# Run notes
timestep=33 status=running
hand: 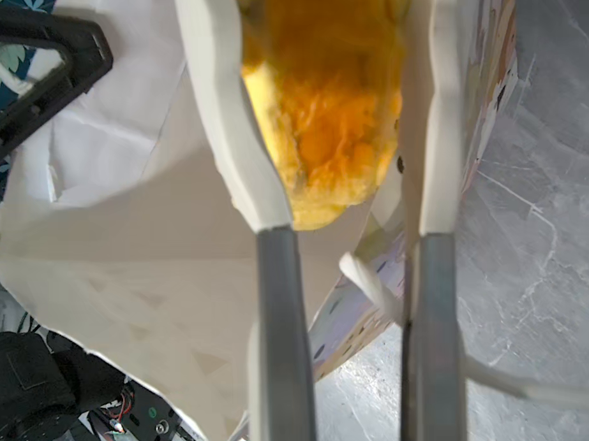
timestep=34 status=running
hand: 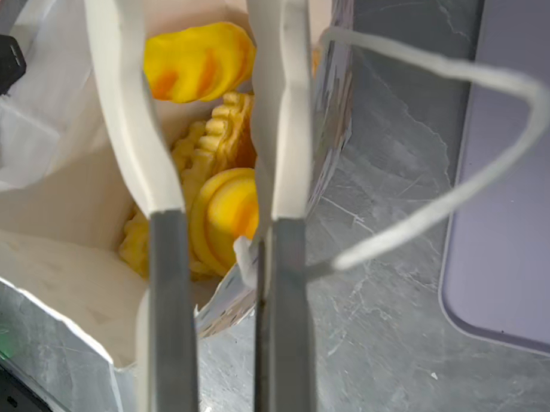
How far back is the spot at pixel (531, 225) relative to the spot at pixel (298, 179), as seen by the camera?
307 millimeters
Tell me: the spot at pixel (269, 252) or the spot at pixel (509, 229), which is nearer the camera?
the spot at pixel (269, 252)
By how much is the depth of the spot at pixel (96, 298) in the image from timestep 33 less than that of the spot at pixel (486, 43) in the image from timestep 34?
238 millimeters
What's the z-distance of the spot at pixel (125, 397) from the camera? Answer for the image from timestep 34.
405 millimeters
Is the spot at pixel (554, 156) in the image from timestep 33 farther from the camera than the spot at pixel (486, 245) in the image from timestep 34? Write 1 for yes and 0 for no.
0
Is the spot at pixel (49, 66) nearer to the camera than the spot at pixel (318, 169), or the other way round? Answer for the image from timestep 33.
the spot at pixel (318, 169)
